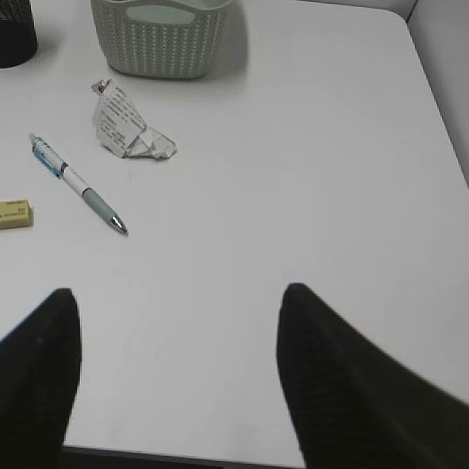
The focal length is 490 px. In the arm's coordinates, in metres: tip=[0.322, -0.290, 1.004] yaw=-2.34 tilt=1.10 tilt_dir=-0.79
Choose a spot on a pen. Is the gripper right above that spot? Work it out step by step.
Pen: pixel (53, 163)
Spot straight below the gripper: below the picture
Gap right in the picture ≈ -0.102 m
Gap up in the picture ≈ 0.263 m
Picture right, in the arm's axes = (cos(yaw), sin(yaw)) = (cos(-2.34), sin(-2.34)) = (-0.696, -0.718)
Picture up, in the arm's axes = (-sin(yaw), cos(yaw)) = (0.718, -0.696)
Move = gap right × picture right + gap up × picture up = -0.102 × (-0.696, -0.718) + 0.263 × (0.718, -0.696) = (0.260, -0.110) m
Target = tip + move = (0.322, -0.290) + (0.260, -0.110) = (0.582, -0.400) m
Length of the move = √(0.260² + (-0.110)²) = 0.282 m
Lined up (within 0.02 m)? 0.282 ≥ 0.02, so no
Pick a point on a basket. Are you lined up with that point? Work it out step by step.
Basket: pixel (151, 38)
Spot straight below the gripper: below the picture
Gap right in the picture ≈ -0.016 m
Gap up in the picture ≈ 0.388 m
Picture right, in the arm's axes = (cos(yaw), sin(yaw)) = (cos(-2.34), sin(-2.34)) = (-0.696, -0.718)
Picture up, in the arm's axes = (-sin(yaw), cos(yaw)) = (0.718, -0.696)
Move = gap right × picture right + gap up × picture up = -0.016 × (-0.696, -0.718) + 0.388 × (0.718, -0.696) = (0.290, -0.259) m
Target = tip + move = (0.322, -0.290) + (0.290, -0.259) = (0.612, -0.549) m
Length of the move = √(0.290² + (-0.259)²) = 0.389 m
Lined up (within 0.02 m)? 0.389 ≥ 0.02, so no
